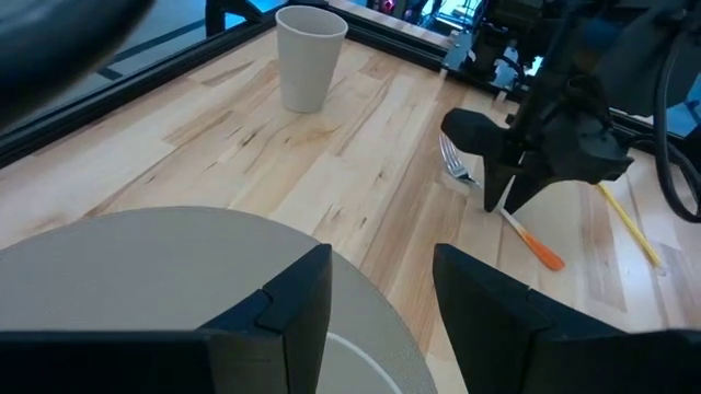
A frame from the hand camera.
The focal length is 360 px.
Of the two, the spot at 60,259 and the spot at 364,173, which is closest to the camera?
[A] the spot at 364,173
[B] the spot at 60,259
[B] the spot at 60,259
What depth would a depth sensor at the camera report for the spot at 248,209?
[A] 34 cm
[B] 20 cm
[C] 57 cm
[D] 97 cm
[A] 34 cm
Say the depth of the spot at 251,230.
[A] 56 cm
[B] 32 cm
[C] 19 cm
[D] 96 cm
[B] 32 cm
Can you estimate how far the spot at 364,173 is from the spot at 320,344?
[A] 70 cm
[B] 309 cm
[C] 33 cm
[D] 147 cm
[C] 33 cm
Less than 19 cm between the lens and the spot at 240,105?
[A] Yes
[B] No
[B] No
